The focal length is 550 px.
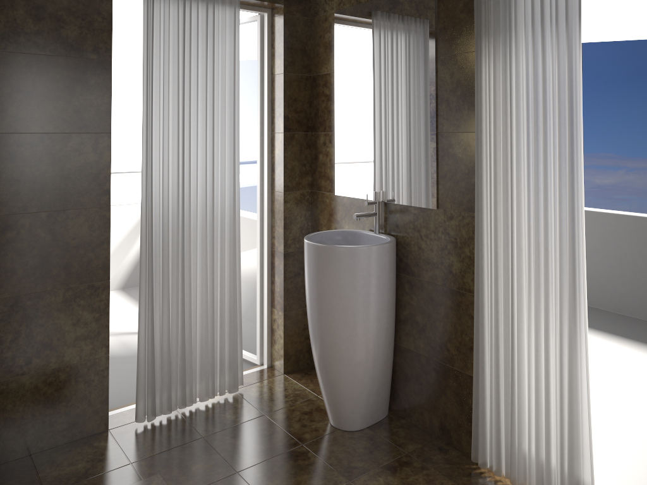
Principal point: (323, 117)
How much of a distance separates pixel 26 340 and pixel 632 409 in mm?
3015

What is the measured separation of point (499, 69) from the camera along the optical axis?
2292mm

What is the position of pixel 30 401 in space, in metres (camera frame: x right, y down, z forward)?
(-1.30, 1.26, 2.42)

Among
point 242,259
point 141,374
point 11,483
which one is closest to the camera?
point 11,483

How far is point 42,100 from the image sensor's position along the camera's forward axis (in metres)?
2.48

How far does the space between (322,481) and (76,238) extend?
1.51 meters

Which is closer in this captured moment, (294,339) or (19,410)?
(19,410)

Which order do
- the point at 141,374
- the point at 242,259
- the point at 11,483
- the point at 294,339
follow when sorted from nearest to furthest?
the point at 11,483
the point at 141,374
the point at 294,339
the point at 242,259

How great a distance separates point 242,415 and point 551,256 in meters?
1.74

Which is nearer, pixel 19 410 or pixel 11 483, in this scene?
pixel 11 483

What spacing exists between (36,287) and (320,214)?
154cm

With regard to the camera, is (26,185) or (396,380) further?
(396,380)

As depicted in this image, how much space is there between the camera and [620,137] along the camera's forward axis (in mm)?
14827

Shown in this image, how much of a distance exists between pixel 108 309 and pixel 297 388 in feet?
3.76

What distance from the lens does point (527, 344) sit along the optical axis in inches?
85.9

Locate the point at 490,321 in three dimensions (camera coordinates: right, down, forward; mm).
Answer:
(698, 856, 2282)

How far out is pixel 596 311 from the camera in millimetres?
4444

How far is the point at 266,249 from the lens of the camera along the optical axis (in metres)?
3.35

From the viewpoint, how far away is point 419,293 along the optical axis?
2.65 metres

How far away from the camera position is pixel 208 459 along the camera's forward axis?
2.38 metres

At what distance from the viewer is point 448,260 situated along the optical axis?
2.52 m

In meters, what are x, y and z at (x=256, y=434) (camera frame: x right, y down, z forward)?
(-0.31, 1.50, 2.58)

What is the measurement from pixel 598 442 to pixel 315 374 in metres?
1.49
